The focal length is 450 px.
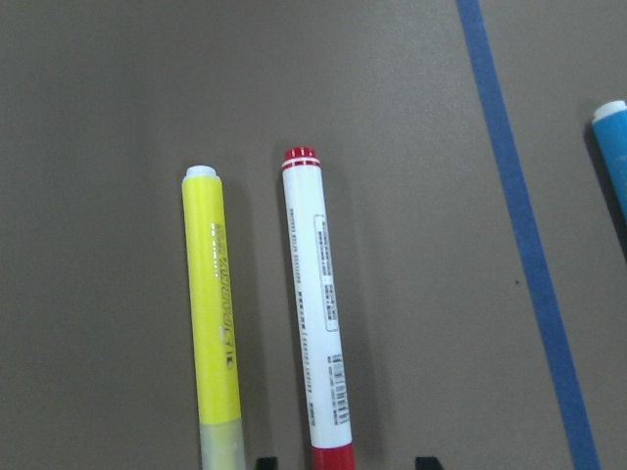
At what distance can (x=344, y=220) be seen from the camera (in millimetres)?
183

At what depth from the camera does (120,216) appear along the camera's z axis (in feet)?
0.601

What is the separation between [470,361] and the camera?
17.3 centimetres

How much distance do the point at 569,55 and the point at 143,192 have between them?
18.9 cm

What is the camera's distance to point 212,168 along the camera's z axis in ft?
0.582

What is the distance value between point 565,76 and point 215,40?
151 millimetres

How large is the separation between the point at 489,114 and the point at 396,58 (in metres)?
0.046

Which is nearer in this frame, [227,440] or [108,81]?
[227,440]

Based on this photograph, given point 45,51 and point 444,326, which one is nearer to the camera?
point 444,326

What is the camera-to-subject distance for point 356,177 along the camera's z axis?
0.610ft

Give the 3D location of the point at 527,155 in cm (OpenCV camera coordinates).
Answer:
(8.8, -3.4, 18.7)

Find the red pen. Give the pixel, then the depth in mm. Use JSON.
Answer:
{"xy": [319, 312], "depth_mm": 162}

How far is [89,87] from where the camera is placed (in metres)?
0.193

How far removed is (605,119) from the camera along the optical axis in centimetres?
18.3

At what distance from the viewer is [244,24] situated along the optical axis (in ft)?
0.649

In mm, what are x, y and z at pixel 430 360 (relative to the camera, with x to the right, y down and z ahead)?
(45, 47, 173)

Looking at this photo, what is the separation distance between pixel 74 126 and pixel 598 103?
0.721ft
